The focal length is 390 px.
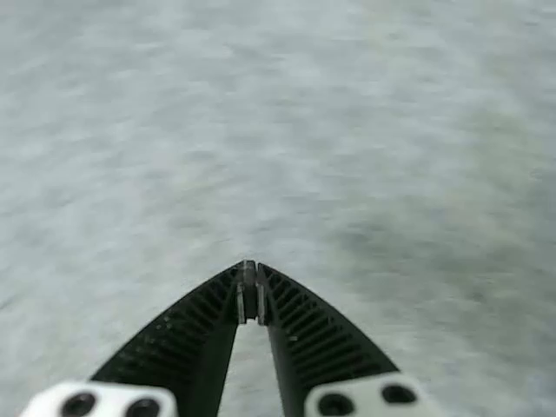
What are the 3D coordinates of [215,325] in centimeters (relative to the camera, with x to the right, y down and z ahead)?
(-1.3, 3.0, 9.9)

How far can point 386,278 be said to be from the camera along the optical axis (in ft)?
0.573

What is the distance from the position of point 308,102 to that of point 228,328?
0.106 m

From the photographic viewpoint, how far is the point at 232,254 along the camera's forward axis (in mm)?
185

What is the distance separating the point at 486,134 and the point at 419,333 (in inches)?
3.52

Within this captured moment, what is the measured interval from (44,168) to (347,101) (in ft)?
0.487

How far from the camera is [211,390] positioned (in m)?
0.090

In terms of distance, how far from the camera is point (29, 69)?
0.191m

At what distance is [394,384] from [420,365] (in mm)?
114

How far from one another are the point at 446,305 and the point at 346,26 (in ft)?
0.416

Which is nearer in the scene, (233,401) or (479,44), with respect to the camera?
(479,44)

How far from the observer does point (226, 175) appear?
0.595 feet

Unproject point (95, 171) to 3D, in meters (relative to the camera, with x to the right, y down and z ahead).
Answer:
(-0.083, -0.016, 0.191)

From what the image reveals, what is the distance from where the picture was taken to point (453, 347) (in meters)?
0.173

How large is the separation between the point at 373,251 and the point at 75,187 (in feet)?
0.476

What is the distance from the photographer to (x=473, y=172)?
0.542 ft

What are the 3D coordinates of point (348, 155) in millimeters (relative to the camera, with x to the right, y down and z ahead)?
(35, -21, 172)

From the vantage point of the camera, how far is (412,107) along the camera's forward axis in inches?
6.56

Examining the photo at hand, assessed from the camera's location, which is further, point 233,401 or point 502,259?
point 233,401

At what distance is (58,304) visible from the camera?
0.659ft
